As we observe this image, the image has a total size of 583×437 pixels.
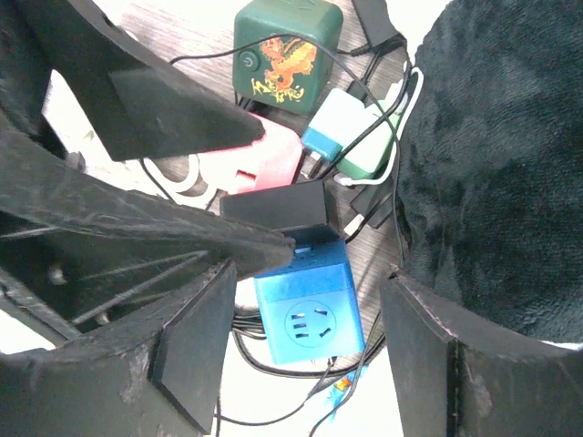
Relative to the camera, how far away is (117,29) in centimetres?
16.2

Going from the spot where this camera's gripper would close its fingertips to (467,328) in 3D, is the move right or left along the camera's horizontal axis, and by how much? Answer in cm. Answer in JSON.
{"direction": "right", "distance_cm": 3.2}

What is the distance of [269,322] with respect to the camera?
9.39 inches

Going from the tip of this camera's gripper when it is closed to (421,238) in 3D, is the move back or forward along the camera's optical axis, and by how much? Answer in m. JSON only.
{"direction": "forward", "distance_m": 0.066}

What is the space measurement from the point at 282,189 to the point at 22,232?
158 millimetres

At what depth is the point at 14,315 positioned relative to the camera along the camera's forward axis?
0.367 feet

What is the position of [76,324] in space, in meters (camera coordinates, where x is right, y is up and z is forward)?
(-0.067, -0.033, 0.126)

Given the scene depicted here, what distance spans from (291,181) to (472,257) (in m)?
0.157

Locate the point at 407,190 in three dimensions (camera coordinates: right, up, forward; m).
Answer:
(0.065, 0.016, 0.217)

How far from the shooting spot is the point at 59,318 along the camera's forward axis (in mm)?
118

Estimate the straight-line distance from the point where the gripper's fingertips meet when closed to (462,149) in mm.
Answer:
88

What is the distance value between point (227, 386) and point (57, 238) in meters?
0.227

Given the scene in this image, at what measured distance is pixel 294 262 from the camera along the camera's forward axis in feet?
0.821

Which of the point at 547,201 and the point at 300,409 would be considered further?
the point at 300,409

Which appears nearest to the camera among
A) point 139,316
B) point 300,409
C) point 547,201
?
point 139,316

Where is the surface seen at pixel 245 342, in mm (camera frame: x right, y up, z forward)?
(-35, -96, 305)

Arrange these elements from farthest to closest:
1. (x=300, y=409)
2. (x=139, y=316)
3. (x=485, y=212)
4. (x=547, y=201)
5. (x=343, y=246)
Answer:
(x=300, y=409), (x=343, y=246), (x=485, y=212), (x=547, y=201), (x=139, y=316)

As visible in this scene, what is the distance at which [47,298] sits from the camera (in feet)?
0.372

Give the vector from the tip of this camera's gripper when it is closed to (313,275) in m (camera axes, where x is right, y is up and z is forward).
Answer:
(0.008, -0.013, 0.081)

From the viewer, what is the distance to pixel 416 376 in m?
0.096

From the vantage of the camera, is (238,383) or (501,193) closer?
(501,193)

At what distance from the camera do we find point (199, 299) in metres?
0.105

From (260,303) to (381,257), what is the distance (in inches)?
4.10

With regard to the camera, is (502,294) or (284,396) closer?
(502,294)

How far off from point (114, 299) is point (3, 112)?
6.7 centimetres

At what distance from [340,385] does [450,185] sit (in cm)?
17.6

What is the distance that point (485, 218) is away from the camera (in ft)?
0.510
